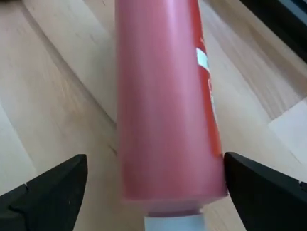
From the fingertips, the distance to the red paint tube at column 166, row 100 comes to 3.2 cm.
